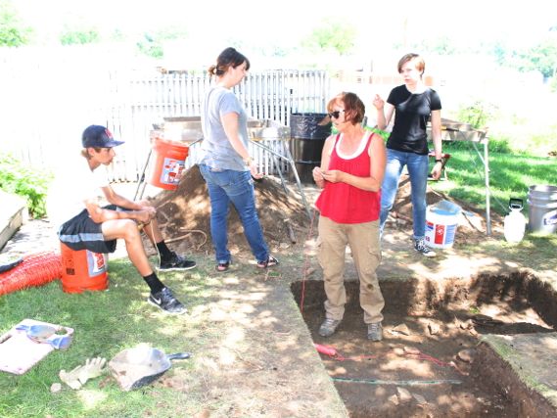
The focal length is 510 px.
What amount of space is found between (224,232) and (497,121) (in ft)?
50.6

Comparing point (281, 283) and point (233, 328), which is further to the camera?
point (281, 283)

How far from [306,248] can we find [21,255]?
3104 mm

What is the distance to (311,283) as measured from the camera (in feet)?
16.2

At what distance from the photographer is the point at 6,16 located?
139 ft

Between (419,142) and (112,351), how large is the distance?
3.46m

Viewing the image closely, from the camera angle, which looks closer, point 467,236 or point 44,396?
point 44,396

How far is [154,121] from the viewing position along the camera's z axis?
9.68 meters

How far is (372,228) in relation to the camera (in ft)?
12.9

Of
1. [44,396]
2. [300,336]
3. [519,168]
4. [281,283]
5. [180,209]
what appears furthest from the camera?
[519,168]

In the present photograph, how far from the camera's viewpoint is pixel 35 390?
3090 millimetres

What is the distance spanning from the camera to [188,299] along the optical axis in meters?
4.46

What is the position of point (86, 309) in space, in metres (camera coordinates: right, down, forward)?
(-1.54, 0.81, 4.13)

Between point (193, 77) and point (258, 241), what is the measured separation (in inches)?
223

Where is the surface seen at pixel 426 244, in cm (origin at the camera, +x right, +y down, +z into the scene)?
(171, 41, 594)

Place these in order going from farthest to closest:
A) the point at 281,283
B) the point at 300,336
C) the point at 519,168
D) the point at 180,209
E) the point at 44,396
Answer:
1. the point at 519,168
2. the point at 180,209
3. the point at 281,283
4. the point at 300,336
5. the point at 44,396

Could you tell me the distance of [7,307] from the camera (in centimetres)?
411

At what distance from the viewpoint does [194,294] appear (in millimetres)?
4568

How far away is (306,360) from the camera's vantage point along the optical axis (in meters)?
3.49

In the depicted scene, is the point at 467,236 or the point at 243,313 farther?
the point at 467,236

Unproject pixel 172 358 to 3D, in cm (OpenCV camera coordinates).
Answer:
(-71, 101, 346)

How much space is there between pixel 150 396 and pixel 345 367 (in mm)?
1572

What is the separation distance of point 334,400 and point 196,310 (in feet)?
5.24
